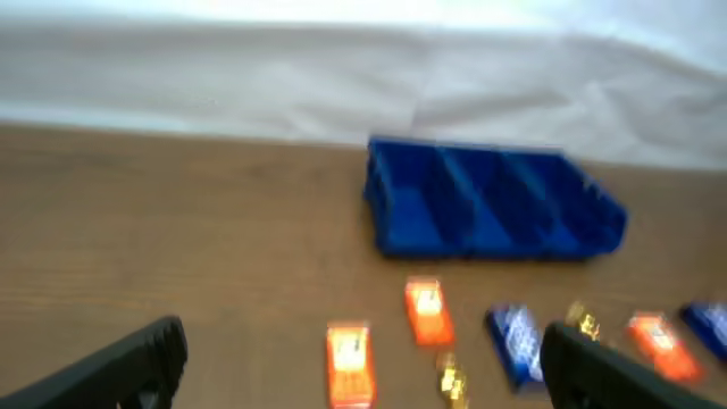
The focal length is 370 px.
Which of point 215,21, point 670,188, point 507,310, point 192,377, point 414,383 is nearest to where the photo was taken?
point 192,377

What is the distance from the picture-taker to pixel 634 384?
6.3cm

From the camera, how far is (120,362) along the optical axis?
0.075 meters

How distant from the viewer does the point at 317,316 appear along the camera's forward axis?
0.355 metres

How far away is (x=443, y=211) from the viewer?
46.7 centimetres

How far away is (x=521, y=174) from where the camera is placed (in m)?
0.476

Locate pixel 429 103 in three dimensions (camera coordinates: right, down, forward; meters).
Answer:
(0.123, -0.168, 0.608)

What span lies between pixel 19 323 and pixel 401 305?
33.9cm

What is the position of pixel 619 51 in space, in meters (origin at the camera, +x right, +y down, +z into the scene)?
(0.430, -0.250, 0.593)

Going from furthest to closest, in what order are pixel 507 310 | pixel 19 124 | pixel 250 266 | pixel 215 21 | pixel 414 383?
pixel 19 124 → pixel 215 21 → pixel 250 266 → pixel 507 310 → pixel 414 383

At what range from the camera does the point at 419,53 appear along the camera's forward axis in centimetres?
55.4

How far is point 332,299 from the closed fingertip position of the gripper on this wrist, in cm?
28.5

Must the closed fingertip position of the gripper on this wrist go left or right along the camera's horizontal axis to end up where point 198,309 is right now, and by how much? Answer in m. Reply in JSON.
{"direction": "left", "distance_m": 0.147}

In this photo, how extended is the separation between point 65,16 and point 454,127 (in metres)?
0.591

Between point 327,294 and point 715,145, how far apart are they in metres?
0.875

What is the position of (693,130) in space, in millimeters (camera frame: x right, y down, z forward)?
(662, -148, 714)

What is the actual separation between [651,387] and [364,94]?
0.567m

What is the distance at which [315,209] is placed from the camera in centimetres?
48.9

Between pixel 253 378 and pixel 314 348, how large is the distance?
0.056 metres

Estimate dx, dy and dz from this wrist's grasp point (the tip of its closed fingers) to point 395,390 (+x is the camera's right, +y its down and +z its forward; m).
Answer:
(0.034, 0.120, 0.212)

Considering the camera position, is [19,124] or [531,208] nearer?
[531,208]

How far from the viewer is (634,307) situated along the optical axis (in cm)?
42.6

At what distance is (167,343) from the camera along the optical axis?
0.091 m

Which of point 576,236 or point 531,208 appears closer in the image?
point 531,208

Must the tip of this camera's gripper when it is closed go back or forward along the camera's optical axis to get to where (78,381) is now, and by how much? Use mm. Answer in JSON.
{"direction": "back", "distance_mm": 31}

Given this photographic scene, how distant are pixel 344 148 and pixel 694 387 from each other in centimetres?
52.1

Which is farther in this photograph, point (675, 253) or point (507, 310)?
point (675, 253)
